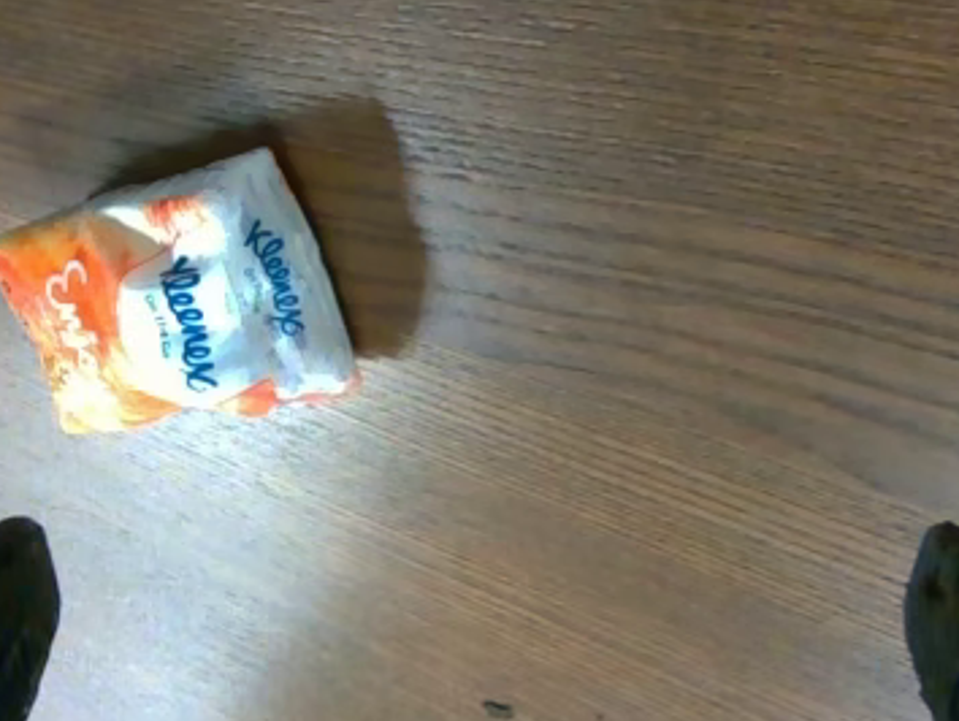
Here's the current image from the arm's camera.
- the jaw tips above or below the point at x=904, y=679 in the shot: Above.
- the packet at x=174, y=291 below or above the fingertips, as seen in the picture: Above.
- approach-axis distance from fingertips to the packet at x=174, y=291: 3.0 inches.
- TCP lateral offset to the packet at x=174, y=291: Left 2.3 inches.
